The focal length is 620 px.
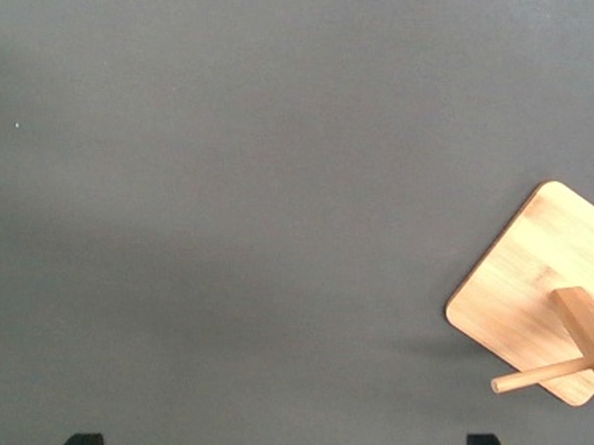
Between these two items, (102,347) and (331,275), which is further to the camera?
(102,347)

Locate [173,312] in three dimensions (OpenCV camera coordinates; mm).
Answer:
(-123, 90, 618)

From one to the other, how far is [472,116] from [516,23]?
0.09 metres

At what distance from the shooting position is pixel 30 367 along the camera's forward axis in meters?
0.66

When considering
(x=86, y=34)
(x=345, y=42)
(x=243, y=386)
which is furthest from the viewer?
(x=243, y=386)

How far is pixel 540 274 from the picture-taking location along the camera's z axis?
1.767 feet

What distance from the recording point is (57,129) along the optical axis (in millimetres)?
602

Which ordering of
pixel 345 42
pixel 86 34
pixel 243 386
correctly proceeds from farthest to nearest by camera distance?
pixel 243 386
pixel 86 34
pixel 345 42

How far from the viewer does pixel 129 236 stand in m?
0.61

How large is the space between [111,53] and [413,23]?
0.28 m

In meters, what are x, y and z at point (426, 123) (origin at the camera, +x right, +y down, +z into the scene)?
(0.114, -0.088, 0.543)

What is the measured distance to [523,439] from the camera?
58.2 cm

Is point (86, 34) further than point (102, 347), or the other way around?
point (102, 347)

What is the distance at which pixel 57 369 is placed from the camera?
0.65 metres

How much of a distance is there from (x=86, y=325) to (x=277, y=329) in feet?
0.66

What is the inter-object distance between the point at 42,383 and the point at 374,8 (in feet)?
1.67

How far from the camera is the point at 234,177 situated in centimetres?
58.1

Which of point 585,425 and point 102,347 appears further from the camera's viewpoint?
point 102,347

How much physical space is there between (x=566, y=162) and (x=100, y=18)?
0.44m

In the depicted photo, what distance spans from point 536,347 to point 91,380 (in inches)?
17.65

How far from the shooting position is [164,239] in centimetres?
60.5

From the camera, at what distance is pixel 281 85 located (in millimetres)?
558

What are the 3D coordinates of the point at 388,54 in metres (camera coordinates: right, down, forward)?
(0.080, -0.146, 0.537)
